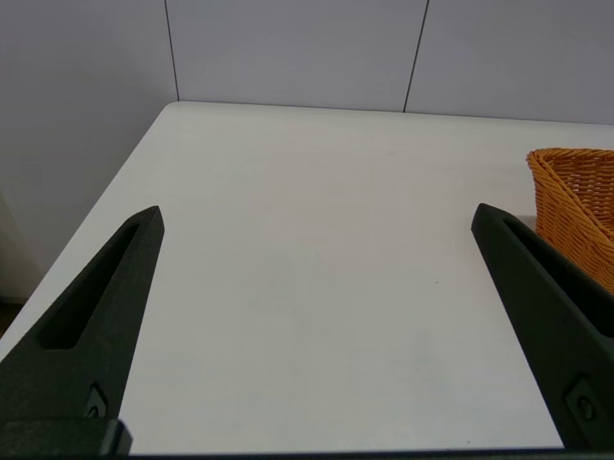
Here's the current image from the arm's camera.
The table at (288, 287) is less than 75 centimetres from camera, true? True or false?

True

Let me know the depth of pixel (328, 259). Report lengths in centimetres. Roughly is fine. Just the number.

42

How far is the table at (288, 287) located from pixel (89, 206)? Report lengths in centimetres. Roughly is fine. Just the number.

61

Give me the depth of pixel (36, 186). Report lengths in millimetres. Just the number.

789

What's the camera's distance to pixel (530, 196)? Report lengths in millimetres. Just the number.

548

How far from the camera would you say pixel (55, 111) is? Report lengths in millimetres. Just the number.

687

